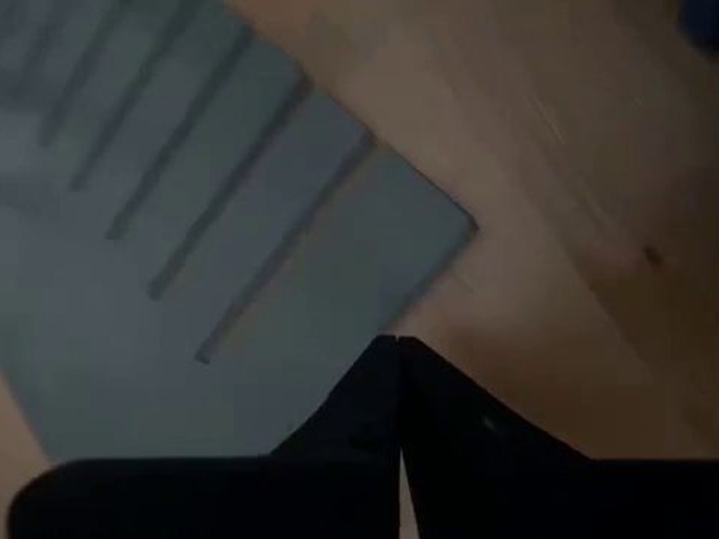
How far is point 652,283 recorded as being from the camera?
11.3 cm

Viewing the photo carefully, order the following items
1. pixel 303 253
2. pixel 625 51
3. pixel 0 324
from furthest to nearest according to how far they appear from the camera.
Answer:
pixel 0 324 > pixel 303 253 > pixel 625 51

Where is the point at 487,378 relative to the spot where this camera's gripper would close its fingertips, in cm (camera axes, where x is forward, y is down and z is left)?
(1.8, 1.0, -2.4)

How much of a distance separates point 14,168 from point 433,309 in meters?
0.201

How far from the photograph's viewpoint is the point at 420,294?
13.5 cm

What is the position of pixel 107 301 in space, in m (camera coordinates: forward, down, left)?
(0.185, 0.012, 0.097)

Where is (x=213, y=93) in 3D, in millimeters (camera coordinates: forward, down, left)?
(169, -61, 51)

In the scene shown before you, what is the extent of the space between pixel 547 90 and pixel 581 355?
0.221ft

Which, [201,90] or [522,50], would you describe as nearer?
[522,50]

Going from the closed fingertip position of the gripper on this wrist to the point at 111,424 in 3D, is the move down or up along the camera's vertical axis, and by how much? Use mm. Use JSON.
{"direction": "down", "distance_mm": 40}

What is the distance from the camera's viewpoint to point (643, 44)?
4.54 inches

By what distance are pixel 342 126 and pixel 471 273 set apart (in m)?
0.059

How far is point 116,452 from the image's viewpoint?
0.592 ft

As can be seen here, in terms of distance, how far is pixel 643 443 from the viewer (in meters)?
0.112

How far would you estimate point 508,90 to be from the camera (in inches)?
5.02

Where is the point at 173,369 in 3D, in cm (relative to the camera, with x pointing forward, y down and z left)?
(17.1, 3.5, 6.6)

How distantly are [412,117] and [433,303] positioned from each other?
0.053m

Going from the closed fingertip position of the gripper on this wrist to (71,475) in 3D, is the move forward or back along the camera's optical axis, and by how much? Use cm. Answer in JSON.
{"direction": "back", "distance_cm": 7.5}

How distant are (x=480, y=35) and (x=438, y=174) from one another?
0.128ft

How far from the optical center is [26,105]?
0.213m

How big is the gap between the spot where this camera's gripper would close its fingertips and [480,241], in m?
0.040

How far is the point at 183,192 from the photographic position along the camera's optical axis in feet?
0.564

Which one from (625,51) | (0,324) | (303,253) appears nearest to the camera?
(625,51)

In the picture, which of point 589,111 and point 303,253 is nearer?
point 589,111

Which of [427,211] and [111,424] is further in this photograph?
[111,424]

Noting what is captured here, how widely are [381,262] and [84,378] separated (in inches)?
5.22

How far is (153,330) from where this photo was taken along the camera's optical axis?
0.175 m
